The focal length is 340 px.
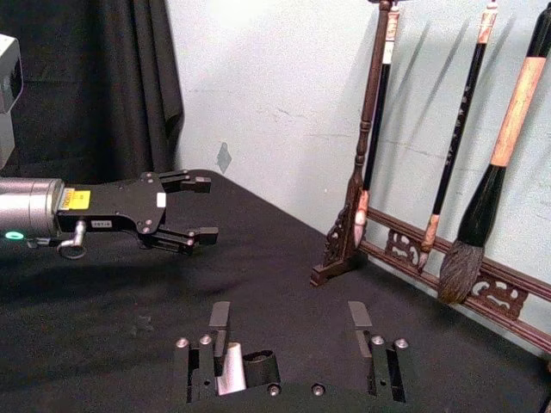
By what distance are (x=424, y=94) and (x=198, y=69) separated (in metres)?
0.589

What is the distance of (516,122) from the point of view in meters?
0.258

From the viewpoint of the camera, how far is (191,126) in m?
0.911

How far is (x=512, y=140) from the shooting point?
26.3 centimetres

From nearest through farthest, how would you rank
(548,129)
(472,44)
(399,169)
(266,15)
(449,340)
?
(548,129), (472,44), (449,340), (399,169), (266,15)

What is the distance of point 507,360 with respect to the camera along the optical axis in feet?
1.117

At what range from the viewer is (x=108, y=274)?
0.446 m

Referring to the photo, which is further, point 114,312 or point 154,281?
point 154,281

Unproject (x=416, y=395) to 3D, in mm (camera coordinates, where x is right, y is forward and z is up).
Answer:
(49, 114, -64)

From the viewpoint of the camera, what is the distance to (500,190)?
28.0 centimetres

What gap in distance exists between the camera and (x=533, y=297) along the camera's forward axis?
0.335 metres

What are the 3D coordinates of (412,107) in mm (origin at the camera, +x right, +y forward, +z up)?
(167, 403, 119)

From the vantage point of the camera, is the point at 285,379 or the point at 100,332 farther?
the point at 100,332

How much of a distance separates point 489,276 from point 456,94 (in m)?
0.192

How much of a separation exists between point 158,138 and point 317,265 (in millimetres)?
651

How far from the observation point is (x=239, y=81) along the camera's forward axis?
684 millimetres

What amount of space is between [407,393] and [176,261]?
1.333 feet

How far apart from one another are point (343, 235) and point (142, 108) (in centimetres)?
69.9

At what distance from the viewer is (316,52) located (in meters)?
0.508

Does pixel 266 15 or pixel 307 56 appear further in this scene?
pixel 266 15

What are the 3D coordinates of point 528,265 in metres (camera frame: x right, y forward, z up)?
(0.256, 0.338, -0.059)

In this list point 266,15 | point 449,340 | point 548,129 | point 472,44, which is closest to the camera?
point 548,129

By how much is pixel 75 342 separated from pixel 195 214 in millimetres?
311
